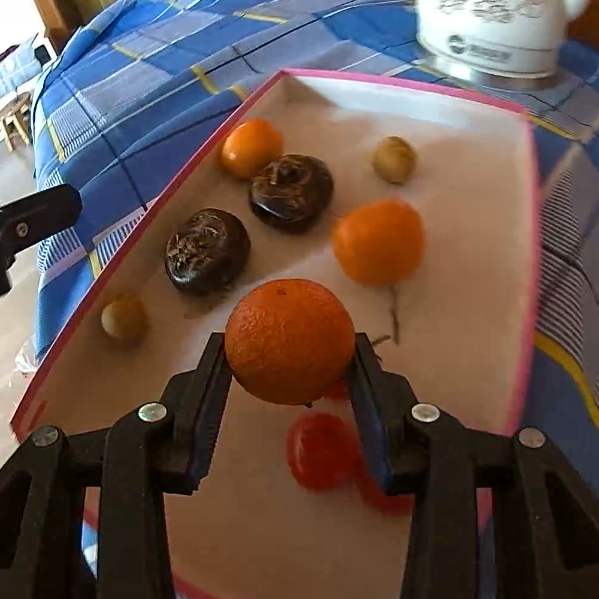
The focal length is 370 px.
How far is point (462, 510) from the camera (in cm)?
4.6
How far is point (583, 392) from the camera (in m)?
0.116
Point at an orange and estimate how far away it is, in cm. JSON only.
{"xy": [290, 333], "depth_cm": 9.4}
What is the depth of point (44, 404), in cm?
13.7
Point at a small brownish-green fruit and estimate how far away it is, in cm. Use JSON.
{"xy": [393, 160], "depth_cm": 19.4}
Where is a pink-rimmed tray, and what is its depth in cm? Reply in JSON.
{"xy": [260, 538], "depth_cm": 10.8}
